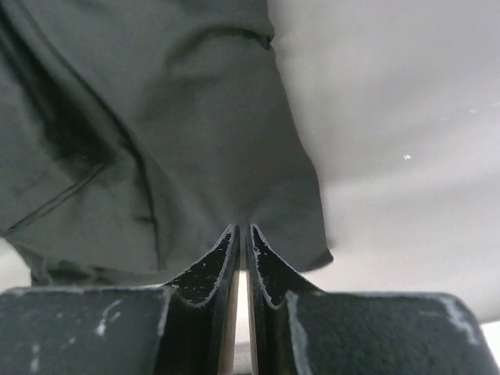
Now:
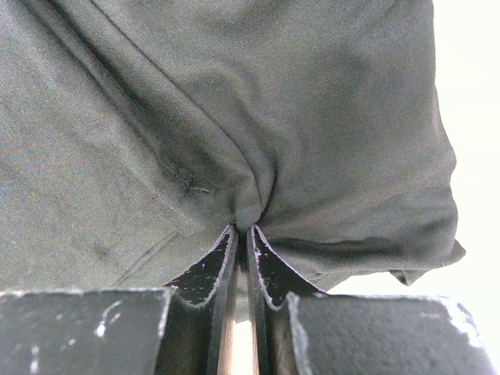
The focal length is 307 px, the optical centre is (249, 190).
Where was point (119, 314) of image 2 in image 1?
on the gripper
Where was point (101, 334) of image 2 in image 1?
on the gripper
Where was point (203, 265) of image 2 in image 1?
on the gripper
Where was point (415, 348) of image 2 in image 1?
on the gripper
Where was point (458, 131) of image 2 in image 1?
out of view
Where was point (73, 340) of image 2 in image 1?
on the gripper
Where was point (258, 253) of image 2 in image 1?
on the gripper
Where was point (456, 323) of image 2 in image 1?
on the gripper
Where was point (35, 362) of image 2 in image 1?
on the gripper
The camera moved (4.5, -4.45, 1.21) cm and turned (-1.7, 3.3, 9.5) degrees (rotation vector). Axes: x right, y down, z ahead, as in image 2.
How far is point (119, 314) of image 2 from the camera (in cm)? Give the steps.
Match in image 1: it moves with the camera, so can't triangulate
Depth by eye ~ 3.2 cm
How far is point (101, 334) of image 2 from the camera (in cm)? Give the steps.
Match in image 1: it moves with the camera, so can't triangulate
Depth by eye ~ 3.1 cm
